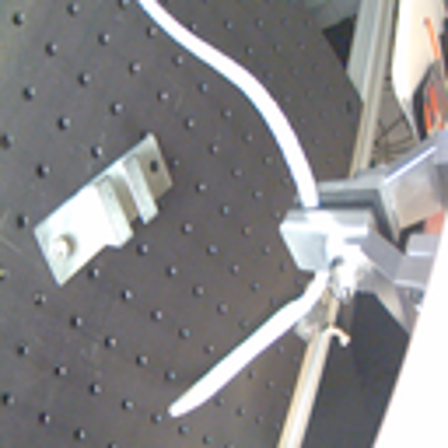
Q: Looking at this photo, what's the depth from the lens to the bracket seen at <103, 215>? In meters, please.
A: 0.199 m
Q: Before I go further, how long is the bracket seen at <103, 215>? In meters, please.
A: 0.088 m
